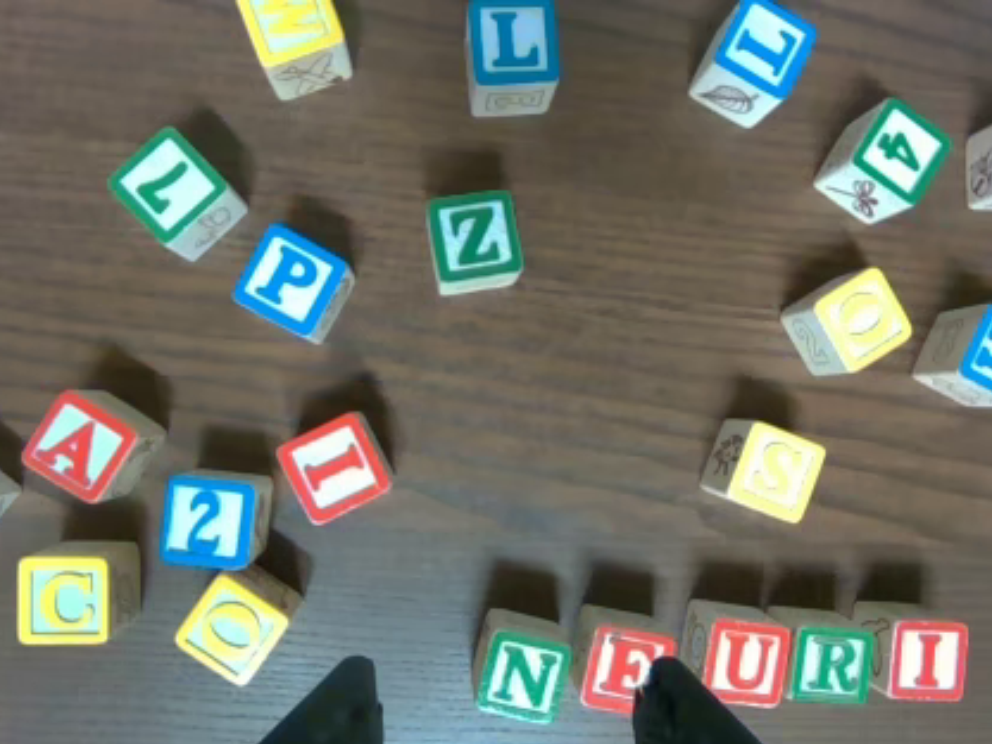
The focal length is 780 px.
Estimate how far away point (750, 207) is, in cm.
30.9
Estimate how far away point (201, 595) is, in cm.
29.4
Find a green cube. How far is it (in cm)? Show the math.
Position in the image: (474, 222)
Edges: (467, 196), (483, 287)
Span in pixels = sqrt((483 - 467)^2 + (287 - 196)^2) = 92 px
Physical span ≈ 3.2 cm
Depth = focal length * physical span / span in pixels = 780 * 3.2 / 92 = 27.1 cm
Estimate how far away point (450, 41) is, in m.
0.296
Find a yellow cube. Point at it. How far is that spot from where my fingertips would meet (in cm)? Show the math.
Where the fingertips would meet: pixel (494, 702), depth ≈ 9.5 cm
Yellow cube: pixel (229, 633), depth ≈ 26.6 cm
Forward = object depth - fingertip depth = 26.6 - 9.5 = 17.1 cm
Right of the fingertips ≈ -9.3 cm
Down from the fingertips ≈ 3.7 cm
Distance = sqrt(forward^2 + right^2 + down^2) = sqrt(17.1^2 + (-9.3)^2 + 3.7^2) = 19.8 cm
